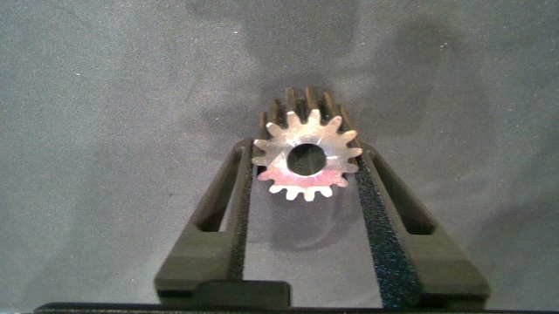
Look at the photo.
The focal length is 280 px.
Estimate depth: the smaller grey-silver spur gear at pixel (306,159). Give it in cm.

11.4 centimeters

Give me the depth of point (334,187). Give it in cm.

14.6 centimeters

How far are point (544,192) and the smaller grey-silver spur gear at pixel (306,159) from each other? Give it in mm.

136 millimeters

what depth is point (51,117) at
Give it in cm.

12.3 centimeters

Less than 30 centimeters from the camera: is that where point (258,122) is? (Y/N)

Y

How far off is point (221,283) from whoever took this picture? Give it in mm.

63 millimeters

